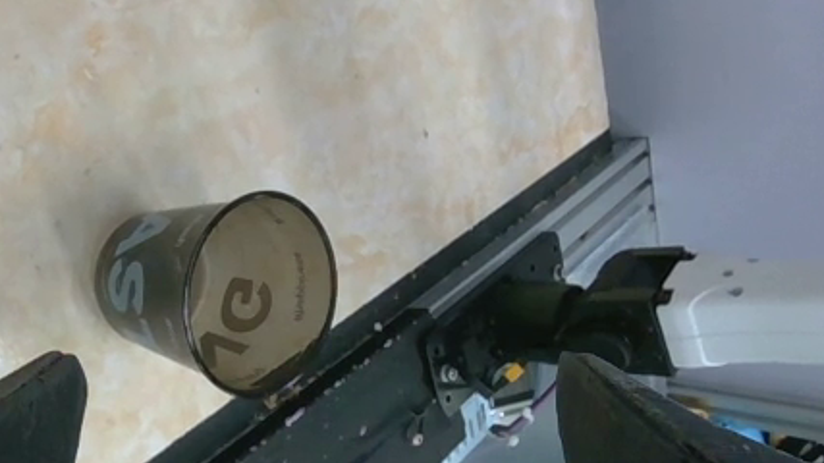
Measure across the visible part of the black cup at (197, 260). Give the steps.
True span ≈ 10.7 cm
Edges: (124, 222), (327, 330)
Span in pixels = √((327 - 124)² + (330 - 222)²) = 230 px
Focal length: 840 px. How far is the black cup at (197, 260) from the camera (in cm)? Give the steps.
Distance = focal length · true span / span in pixels = 840 · 10.7 / 230 = 39.1 cm
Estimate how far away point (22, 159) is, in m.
0.372
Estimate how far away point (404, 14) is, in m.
0.558
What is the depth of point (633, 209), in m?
0.844
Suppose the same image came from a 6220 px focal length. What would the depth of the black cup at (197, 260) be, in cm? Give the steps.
Distance = focal length · true span / span in pixels = 6220 · 10.7 / 230 = 289.4 cm
